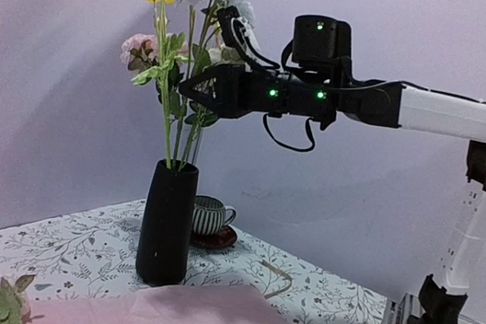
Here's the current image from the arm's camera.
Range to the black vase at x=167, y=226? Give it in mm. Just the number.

486

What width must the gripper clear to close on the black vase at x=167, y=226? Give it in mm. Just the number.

83

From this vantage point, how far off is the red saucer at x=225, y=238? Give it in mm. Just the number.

736

